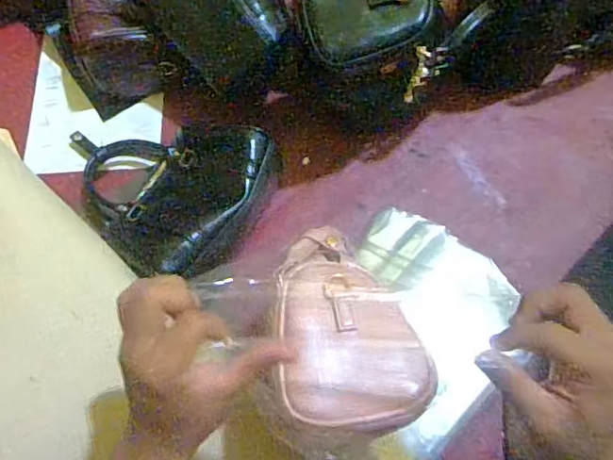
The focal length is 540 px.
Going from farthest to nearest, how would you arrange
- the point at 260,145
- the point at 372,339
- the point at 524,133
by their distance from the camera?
the point at 524,133 > the point at 260,145 > the point at 372,339

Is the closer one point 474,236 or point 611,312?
point 611,312

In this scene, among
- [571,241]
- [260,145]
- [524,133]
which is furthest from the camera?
[524,133]

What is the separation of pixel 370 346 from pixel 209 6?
1.688 ft

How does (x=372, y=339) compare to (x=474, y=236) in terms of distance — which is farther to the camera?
(x=474, y=236)

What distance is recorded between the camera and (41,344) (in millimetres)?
535

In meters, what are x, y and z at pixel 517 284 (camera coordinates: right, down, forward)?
(0.274, 0.071, 0.705)

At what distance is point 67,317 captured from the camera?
21.80 inches

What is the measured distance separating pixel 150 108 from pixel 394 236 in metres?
0.411

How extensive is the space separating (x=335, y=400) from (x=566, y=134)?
60.1cm

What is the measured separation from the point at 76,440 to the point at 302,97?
0.498m

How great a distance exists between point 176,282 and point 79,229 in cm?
29.7

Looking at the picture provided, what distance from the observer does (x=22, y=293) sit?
541 millimetres

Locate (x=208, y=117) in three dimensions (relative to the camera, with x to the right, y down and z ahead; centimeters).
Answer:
(-13.6, -15.7, 75.4)

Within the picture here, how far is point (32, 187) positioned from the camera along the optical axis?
1.986ft

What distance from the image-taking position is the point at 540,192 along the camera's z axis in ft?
2.494

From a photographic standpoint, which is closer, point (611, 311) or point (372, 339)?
point (372, 339)

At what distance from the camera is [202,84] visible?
0.747 meters

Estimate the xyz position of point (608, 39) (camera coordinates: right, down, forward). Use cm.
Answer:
(42.8, -27.1, 76.7)

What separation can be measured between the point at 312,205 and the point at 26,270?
1.190 ft

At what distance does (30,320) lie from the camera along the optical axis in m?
0.537

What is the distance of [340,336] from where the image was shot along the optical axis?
0.423 meters

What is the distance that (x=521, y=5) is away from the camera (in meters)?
0.737
